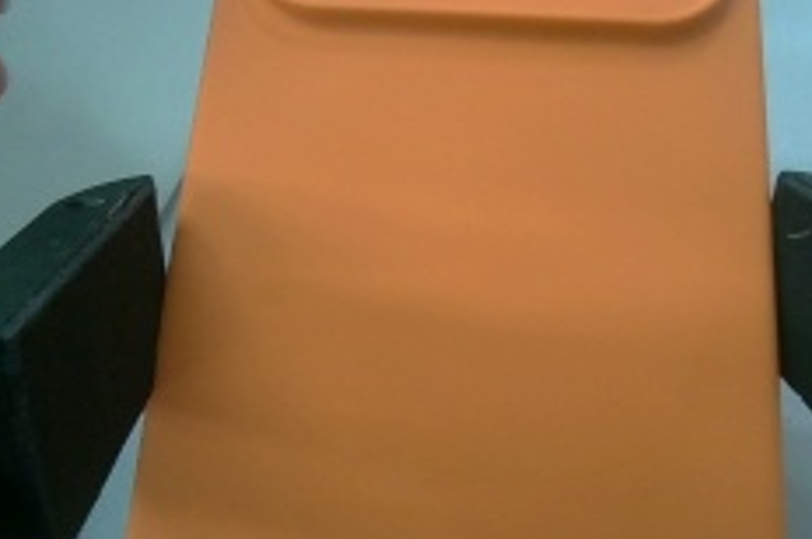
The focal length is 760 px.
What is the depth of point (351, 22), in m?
0.093
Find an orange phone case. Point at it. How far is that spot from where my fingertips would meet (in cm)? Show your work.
Where the fingertips would meet: at (468, 278), depth ≈ 11.2 cm
Orange phone case: at (456, 470), depth ≈ 7.9 cm
Forward = object depth - fingertip depth = 7.9 - 11.2 = -3.3 cm
Right of the fingertips ≈ -0.4 cm
Down from the fingertips ≈ 1.8 cm
Straight-line distance = √(forward² + right² + down²) = √((-3.3)² + (-0.4)² + 1.8²) = 3.8 cm
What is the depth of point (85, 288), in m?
0.068
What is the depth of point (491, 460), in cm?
8.0
